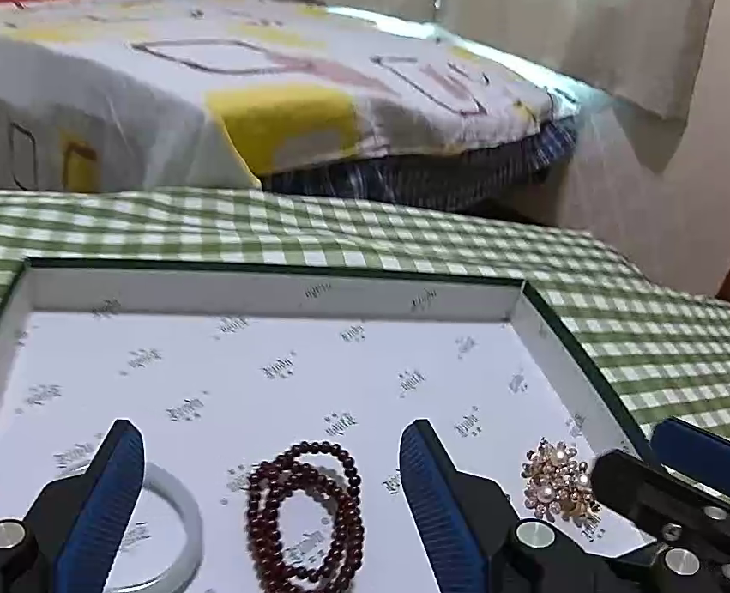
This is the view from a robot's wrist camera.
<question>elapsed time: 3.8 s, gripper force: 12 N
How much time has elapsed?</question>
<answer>3.8 s have elapsed.</answer>
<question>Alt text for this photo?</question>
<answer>A robot gripper hovers over a shallow box holding three pieces of jewellery on a checked cloth.</answer>
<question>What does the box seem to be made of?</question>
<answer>It looks like it's made of cardboard lined with printed paper.</answer>
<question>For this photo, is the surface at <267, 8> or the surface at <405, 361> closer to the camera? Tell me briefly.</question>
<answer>The surface at <405, 361>, it seems.</answer>
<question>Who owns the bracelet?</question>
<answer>Can't tell from a photo.</answer>
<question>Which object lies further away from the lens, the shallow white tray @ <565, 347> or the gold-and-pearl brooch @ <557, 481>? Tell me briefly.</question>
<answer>Probably the shallow white tray.</answer>
